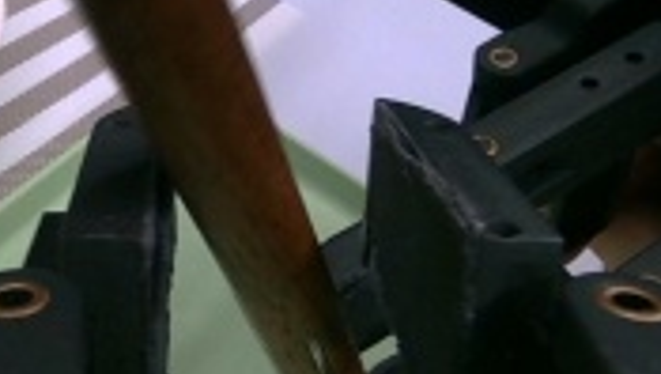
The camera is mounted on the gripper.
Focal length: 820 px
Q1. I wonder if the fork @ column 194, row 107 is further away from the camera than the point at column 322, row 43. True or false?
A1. False

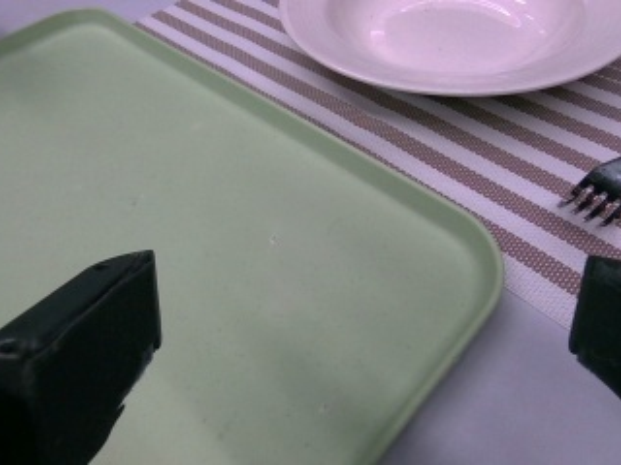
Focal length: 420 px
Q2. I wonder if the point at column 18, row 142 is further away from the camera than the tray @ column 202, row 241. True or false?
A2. True

